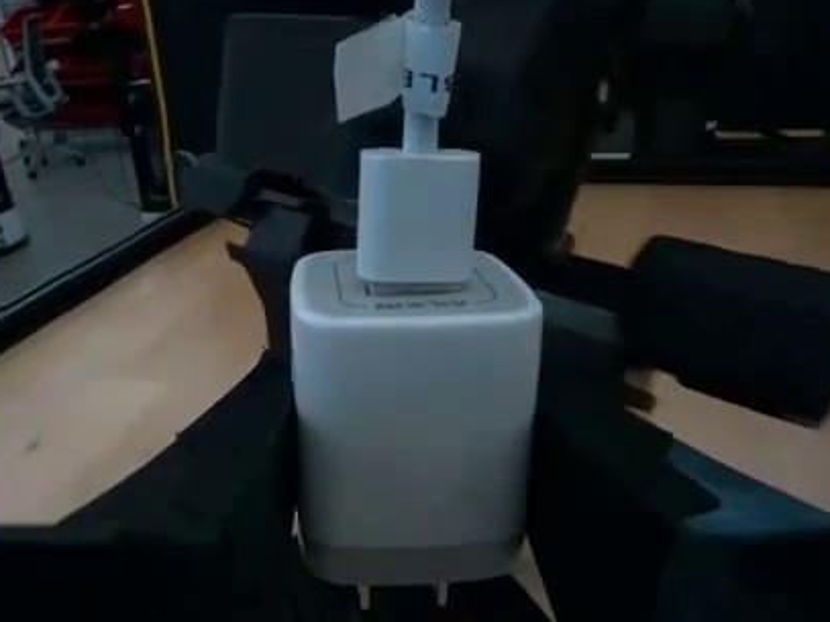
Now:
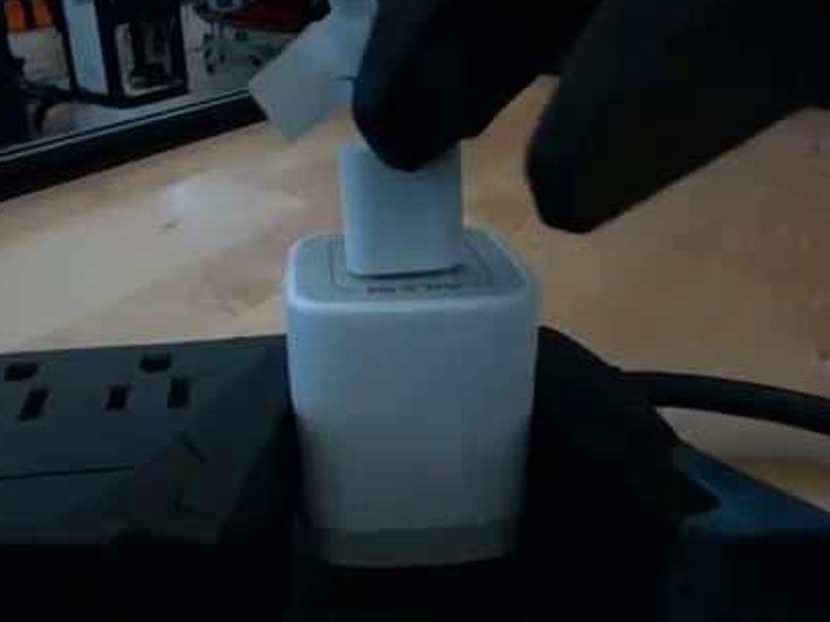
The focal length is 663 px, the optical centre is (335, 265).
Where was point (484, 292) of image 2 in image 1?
moved
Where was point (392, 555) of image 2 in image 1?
moved
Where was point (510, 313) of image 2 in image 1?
moved
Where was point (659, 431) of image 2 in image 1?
on the gripper
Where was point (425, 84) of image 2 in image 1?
moved
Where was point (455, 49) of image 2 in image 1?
moved
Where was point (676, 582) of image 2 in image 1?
on the gripper
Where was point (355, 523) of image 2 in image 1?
moved
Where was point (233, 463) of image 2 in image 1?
on the gripper
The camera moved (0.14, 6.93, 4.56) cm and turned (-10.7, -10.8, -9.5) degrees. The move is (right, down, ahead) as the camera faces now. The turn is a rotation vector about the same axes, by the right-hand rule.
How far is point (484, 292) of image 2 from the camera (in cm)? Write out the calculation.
Same point in image 1: it moved, so can't triangulate
Depth ≈ 8.1 cm
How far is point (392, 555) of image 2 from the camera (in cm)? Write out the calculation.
Same point in image 1: it moved, so can't triangulate
Depth ≈ 8.6 cm
